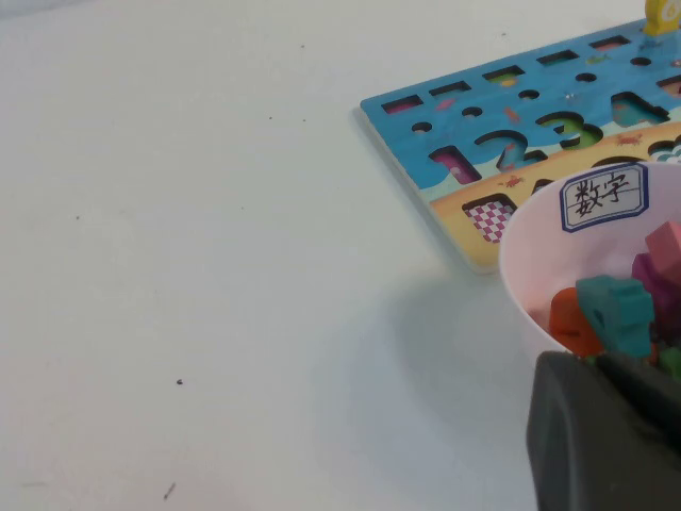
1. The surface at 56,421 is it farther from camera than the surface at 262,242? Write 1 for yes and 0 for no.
0
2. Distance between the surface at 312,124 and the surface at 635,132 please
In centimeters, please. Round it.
Approximately 19 centimeters.
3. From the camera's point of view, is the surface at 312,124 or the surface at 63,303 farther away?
The surface at 312,124.
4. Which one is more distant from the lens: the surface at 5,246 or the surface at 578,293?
The surface at 5,246.
